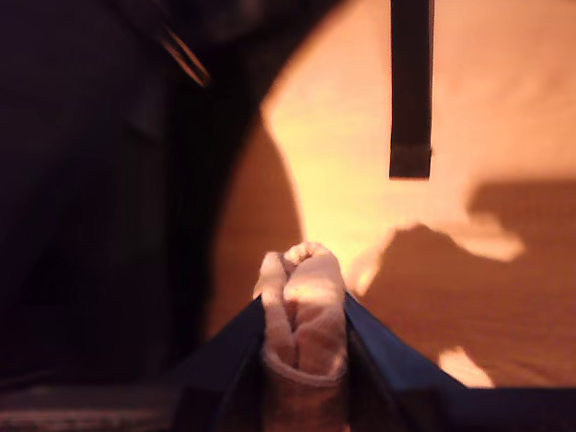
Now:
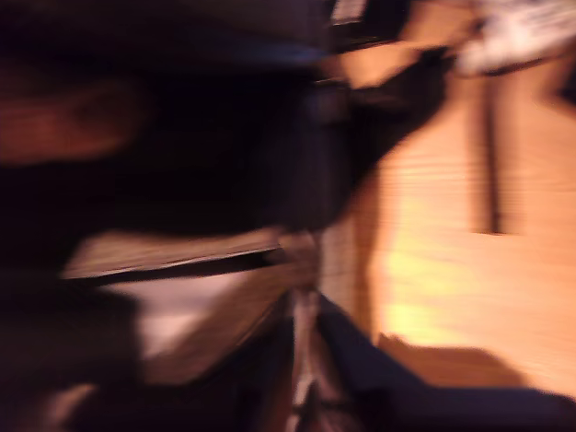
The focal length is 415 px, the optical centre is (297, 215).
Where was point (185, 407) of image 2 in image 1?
on the gripper
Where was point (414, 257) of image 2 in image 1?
[338, 238]
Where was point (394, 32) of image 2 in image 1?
out of view
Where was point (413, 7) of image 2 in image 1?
out of view
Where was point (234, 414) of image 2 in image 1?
on the gripper
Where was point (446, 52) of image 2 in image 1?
out of view
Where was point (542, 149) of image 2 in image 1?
[509, 55]
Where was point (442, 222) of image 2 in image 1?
[372, 185]
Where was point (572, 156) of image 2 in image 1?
[553, 56]
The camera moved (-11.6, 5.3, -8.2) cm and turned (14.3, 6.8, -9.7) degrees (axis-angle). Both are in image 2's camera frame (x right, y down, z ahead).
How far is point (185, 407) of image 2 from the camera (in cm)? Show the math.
In image 1: it moves with the camera, so can't triangulate
Depth by eye: about 5.5 cm
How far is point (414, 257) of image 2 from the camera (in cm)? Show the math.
In image 1: (338, 238)
Lens distortion: small
Corrected for the turn = (338, 238) rotated by (-14.3, -6.8, 9.7) degrees = (276, 348)
Shift in x = 276 - 414 = -138 px
Pixels from centre = 276 - 297 = -21 px
Depth = (focal length * move right - pixels from centre * move ahead) / shift = (415 * (-11.6) - (-21) * (-8.2)) / (-138) = (-4814 - 172.2) / (-138) = -4986.2 / (-138) = 36.1 cm
